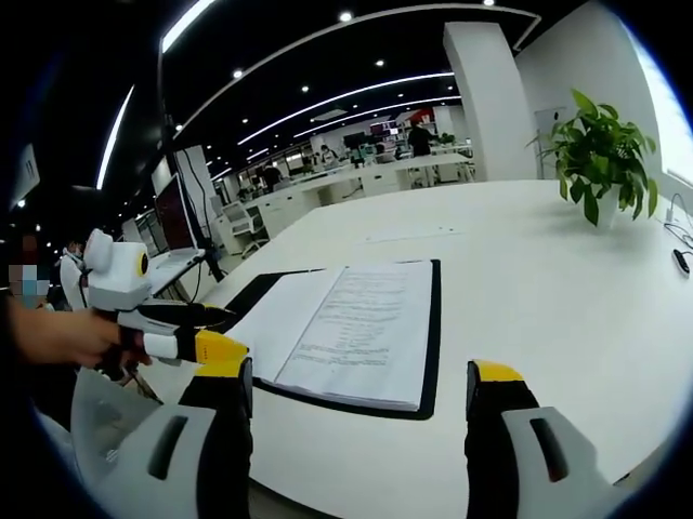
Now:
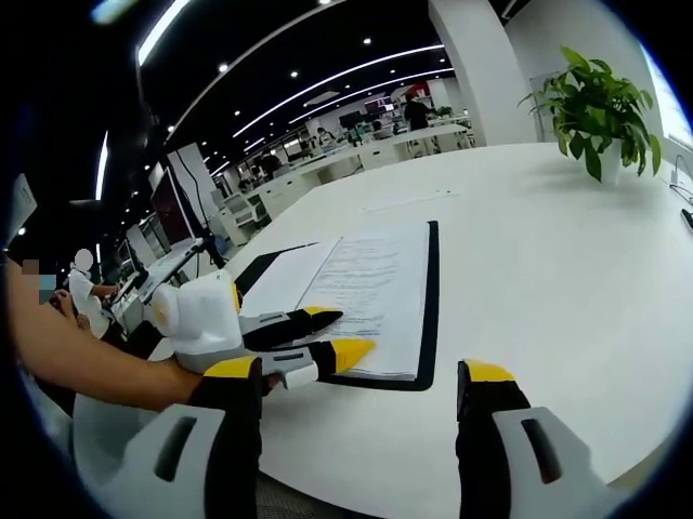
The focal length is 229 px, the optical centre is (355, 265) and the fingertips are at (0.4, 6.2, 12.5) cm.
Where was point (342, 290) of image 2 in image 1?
[348, 321]
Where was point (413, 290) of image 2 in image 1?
[417, 328]
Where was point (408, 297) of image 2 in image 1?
[412, 334]
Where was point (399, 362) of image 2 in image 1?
[403, 392]
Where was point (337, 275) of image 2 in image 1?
[343, 306]
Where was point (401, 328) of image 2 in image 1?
[405, 361]
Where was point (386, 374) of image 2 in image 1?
[390, 403]
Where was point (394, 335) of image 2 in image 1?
[399, 367]
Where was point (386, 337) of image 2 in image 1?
[390, 369]
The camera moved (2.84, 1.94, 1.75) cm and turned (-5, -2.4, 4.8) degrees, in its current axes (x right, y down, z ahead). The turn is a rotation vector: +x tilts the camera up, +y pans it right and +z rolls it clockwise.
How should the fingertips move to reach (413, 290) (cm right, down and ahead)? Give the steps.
In image 1: (417, 328)
Lens distortion: too large to triangulate
Depth by eye ≈ 26.7 cm
Right of the camera ≈ 6.9 cm
Down from the camera ≈ 3.0 cm
From the fingertips = (right, down, depth) − fingertips = (6.9, 3.0, 26.7) − (0.4, 6.2, 12.5) = (6.5, -3.2, 14.2) cm
Between the fingers? no
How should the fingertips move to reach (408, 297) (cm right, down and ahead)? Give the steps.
In image 1: (412, 334)
Lens distortion: too large to triangulate
Depth by eye ≈ 25.9 cm
Right of the camera ≈ 6.2 cm
Down from the camera ≈ 3.8 cm
From the fingertips = (right, down, depth) − fingertips = (6.2, 3.8, 25.9) − (0.4, 6.2, 12.5) = (5.8, -2.4, 13.4) cm
Between the fingers? no
